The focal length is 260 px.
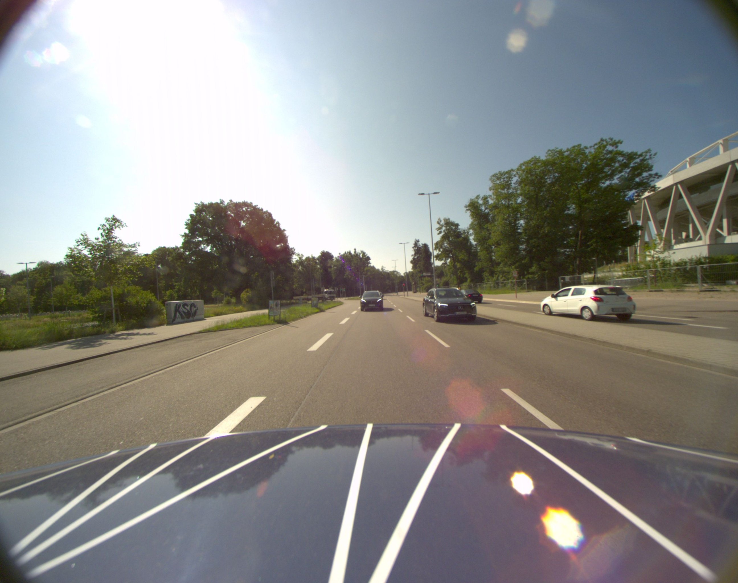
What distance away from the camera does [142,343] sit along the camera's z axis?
993 centimetres

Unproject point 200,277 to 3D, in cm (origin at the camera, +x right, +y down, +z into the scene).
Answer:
(-2956, -287, 4503)

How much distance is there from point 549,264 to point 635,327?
4056 centimetres

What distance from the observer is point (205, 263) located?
1595 inches

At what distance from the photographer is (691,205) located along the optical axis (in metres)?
54.9

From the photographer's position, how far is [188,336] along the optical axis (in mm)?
11434

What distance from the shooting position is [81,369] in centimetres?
662

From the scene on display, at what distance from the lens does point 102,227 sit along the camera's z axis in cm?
1397

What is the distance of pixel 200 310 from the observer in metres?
19.1

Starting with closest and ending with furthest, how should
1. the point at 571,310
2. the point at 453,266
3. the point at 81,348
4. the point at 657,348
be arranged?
the point at 657,348
the point at 81,348
the point at 571,310
the point at 453,266

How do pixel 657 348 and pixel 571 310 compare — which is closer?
pixel 657 348

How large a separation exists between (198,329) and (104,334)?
3850 millimetres

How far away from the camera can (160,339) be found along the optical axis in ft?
35.1

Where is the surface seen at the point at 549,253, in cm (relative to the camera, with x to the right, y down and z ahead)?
(3017, -688, 4376)

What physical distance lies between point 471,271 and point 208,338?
64410 millimetres

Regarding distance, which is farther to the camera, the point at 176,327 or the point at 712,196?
the point at 712,196

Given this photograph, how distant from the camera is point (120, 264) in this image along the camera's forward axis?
14.7 m

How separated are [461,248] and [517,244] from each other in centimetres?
2478

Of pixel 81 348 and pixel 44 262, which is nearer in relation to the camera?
pixel 81 348

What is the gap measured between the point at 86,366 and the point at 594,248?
61597mm

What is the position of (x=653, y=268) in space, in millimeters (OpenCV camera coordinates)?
(28575, -2577, 26143)

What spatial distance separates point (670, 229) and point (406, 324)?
101 m

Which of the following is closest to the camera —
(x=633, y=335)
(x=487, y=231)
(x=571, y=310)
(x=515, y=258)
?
(x=633, y=335)
